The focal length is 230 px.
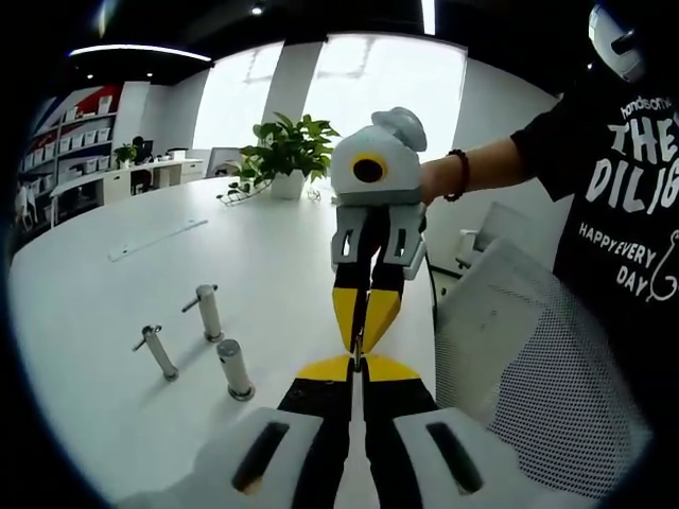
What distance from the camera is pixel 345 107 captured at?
7.217ft

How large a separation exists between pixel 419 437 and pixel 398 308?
11.4cm

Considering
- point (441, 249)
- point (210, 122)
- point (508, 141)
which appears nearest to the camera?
point (508, 141)

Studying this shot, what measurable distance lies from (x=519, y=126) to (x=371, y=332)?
2784 millimetres

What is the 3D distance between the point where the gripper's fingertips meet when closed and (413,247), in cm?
10.0

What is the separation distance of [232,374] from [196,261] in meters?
0.28

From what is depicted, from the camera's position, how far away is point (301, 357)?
0.737 ft

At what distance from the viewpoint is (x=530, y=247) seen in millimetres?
1921

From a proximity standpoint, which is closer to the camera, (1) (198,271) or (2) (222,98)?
(1) (198,271)

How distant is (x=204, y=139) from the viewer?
292.6 cm

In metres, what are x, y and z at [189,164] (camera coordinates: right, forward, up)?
(-2.284, 2.320, 1.311)

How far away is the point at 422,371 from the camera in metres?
0.24

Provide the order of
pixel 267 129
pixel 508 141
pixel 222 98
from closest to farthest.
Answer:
pixel 508 141
pixel 267 129
pixel 222 98

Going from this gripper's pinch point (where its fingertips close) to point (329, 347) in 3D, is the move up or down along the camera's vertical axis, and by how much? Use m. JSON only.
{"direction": "down", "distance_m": 0.046}

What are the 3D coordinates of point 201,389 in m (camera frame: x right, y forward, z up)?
(-0.143, 0.149, -0.124)

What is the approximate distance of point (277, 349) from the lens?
0.23 metres

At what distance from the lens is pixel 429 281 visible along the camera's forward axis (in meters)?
0.46

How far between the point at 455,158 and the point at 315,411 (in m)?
0.33

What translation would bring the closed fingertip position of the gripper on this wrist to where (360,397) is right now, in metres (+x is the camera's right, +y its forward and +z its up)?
(0.004, 0.077, -0.079)

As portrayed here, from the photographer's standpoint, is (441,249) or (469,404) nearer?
(469,404)

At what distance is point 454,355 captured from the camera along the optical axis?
0.825ft

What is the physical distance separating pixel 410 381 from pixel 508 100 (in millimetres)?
2883

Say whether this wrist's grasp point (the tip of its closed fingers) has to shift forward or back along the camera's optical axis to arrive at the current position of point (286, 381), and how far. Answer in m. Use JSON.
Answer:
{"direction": "forward", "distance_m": 0.077}

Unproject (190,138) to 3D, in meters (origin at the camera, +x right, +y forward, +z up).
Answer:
(-3.092, 2.976, 2.292)

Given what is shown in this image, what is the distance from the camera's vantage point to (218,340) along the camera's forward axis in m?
0.21

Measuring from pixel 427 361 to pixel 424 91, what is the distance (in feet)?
8.73
